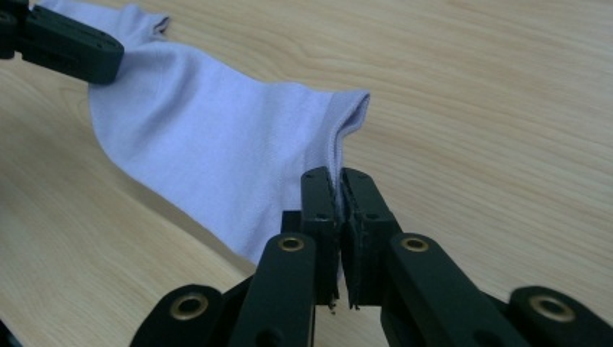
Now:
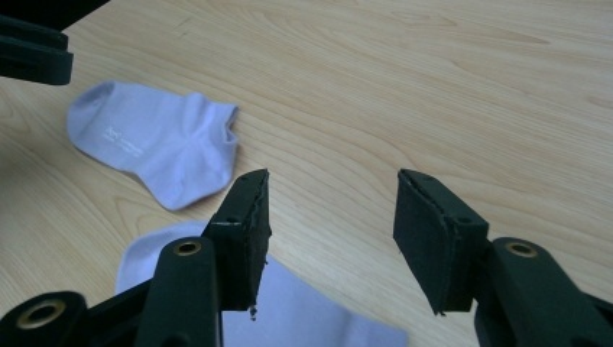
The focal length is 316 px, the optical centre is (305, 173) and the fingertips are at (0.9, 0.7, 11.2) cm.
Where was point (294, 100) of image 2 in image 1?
[217, 11]
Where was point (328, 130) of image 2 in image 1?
[241, 32]
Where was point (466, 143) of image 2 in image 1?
[348, 36]
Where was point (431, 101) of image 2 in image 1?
[328, 8]
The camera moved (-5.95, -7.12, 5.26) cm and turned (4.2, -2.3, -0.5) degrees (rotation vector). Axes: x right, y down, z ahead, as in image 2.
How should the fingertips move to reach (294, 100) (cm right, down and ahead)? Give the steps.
Match in image 1: (217, 11)
Lens distortion: small
Corrected for the turn = (217, 11) rotated by (-4.2, 2.3, 0.5) degrees = (234, 40)
Shift in x = 234 - 294 = -60 px
Pixels from centre = 234 - 305 = -71 px
Depth = (focal length * move right - pixels from centre * move ahead) / shift = (316 * (-5.95) - (-71) * 5.26) / (-60) = (-1880.2 - (-373.46)) / (-60) = -1506.74 / (-60) = 25.1 cm
Right of the camera = (x - centre x) * depth / focal length = (294 - 305) * 25.1 / 316 = -0.9 cm
Down from the camera = (y - centre y) * depth / focal length = (100 - 173) * 25.1 / 316 = -5.8 cm
From the fingertips = (right, down, depth) - fingertips = (-0.9, -5.8, 25.1) - (0.9, 0.7, 11.2) = (-1.8, -6.5, 13.9) cm
Between the fingers? no
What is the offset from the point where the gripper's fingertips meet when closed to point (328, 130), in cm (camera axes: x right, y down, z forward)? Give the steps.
Match in image 1: (241, 32)
Lens distortion: small
Corrected for the turn = (241, 32) rotated by (-4.2, 2.3, 0.5) degrees = (257, 59)
Shift in x = 257 - 328 = -71 px
Pixels from centre = 257 - 305 = -48 px
Depth = (focal length * move right - pixels from centre * move ahead) / shift = (316 * (-5.95) - (-48) * 5.26) / (-71) = (-1880.2 - (-252.48)) / (-71) = -1627.72 / (-71) = 22.9 cm
Right of the camera = (x - centre x) * depth / focal length = (328 - 305) * 22.9 / 316 = 1.7 cm
Down from the camera = (y - centre y) * depth / focal length = (130 - 173) * 22.9 / 316 = -3.1 cm
From the fingertips = (right, down, depth) - fingertips = (1.7, -3.1, 22.9) - (0.9, 0.7, 11.2) = (0.8, -3.8, 11.7) cm
Between the fingers? no
